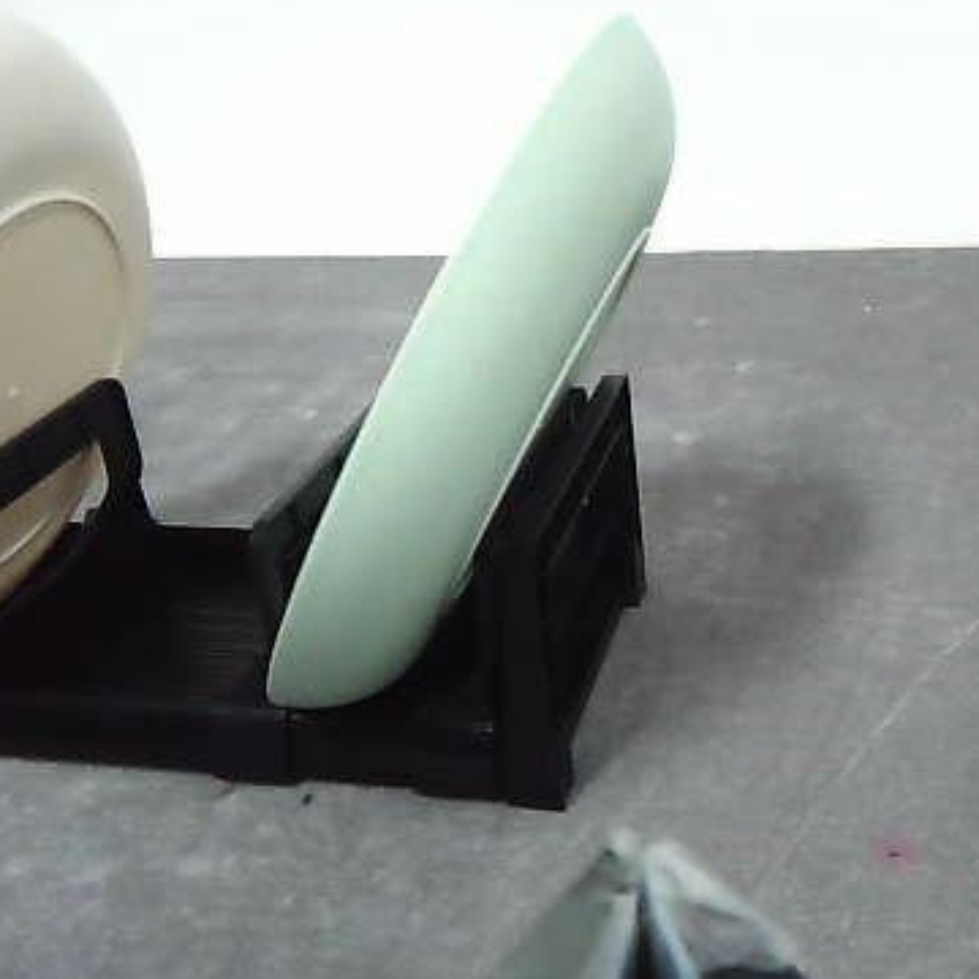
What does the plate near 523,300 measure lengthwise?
174 mm, roughly.
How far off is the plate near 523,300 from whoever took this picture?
Somewhere near 248 mm.
